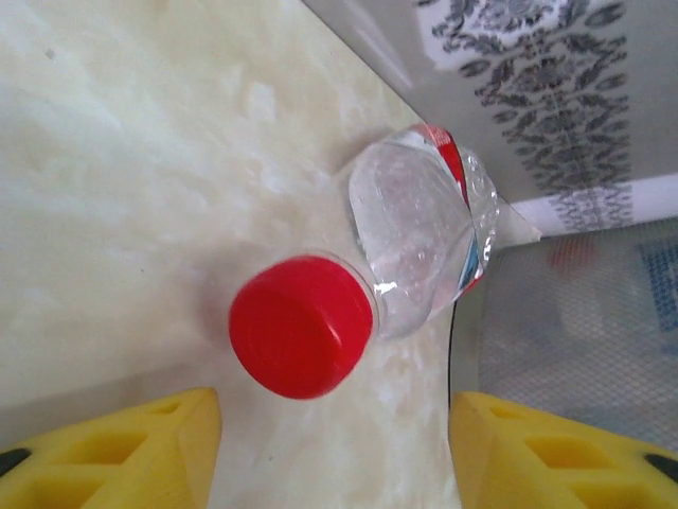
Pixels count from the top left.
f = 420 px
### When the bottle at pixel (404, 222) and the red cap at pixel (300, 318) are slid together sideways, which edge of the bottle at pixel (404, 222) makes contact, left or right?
left

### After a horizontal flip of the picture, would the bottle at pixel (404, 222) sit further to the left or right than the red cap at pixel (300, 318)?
left

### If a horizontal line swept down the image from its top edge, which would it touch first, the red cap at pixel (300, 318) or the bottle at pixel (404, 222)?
the bottle

